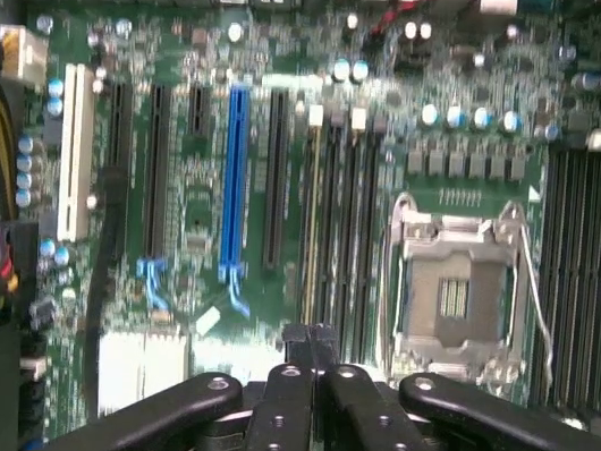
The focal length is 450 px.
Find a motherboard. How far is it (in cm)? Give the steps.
Position in the image: (335, 172)
Edge pixels: (39, 221), (541, 229)
Apparent span = sqrt((541 - 39)^2 + (229 - 221)^2) = 502 px
Real span ≈ 26.3 cm
Depth = focal length * real span / apparent span = 450 * 26.3 / 502 = 23.6 cm
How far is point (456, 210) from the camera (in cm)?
23.1
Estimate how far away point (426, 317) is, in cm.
23.0
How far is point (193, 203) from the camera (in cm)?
23.4
